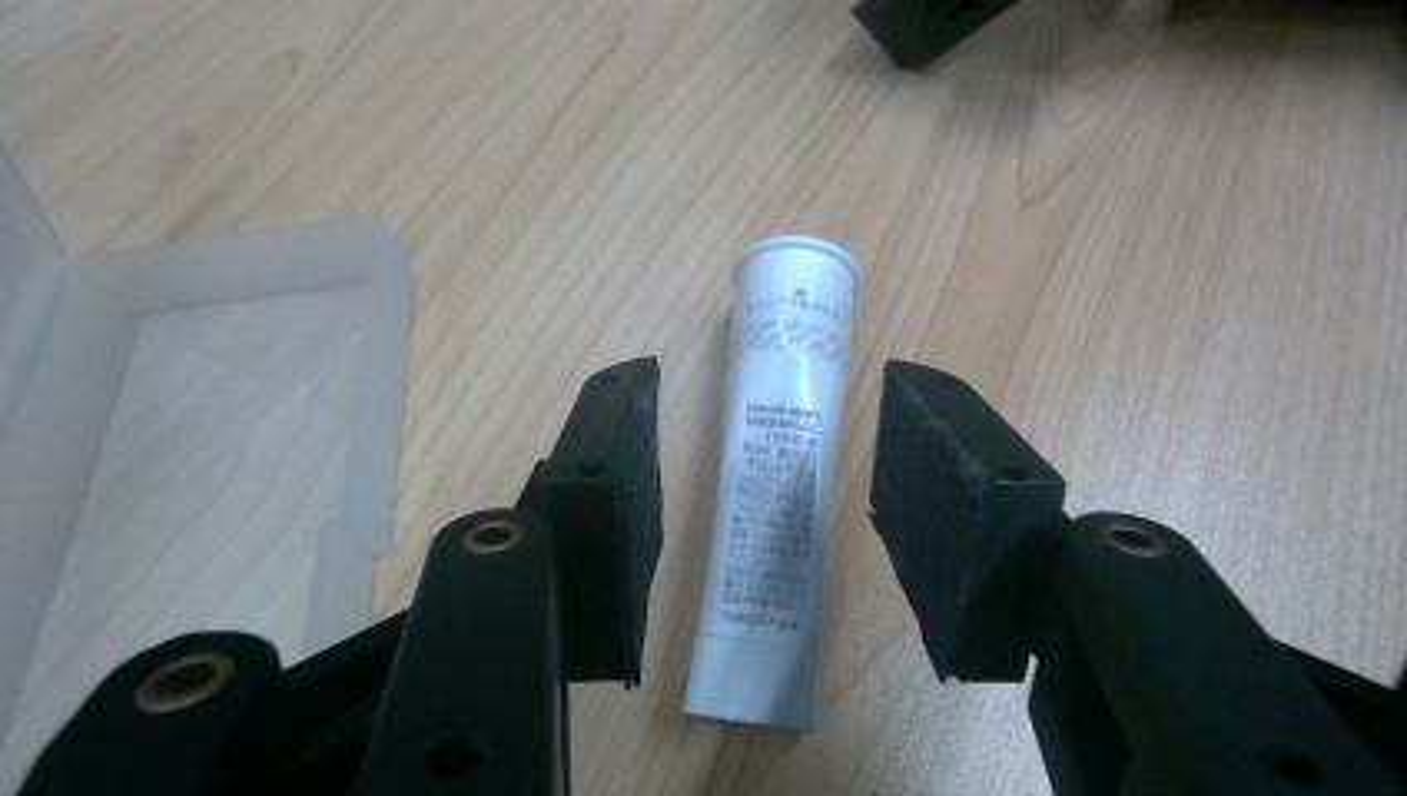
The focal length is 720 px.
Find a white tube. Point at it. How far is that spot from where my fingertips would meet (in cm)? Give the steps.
Where the fingertips would meet: pixel (769, 439), depth ≈ 11.2 cm
White tube: pixel (781, 482), depth ≈ 12.1 cm
Ahead = object depth - fingertip depth = 12.1 - 11.2 = 0.9 cm
Right of the fingertips ≈ 0.3 cm
Down from the fingertips ≈ 0.8 cm
Distance = √(ahead² + right² + down²) = √(0.9² + 0.3² + 0.8²) = 1.2 cm
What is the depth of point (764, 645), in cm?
10.9
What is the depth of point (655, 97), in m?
0.201
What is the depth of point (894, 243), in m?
0.170
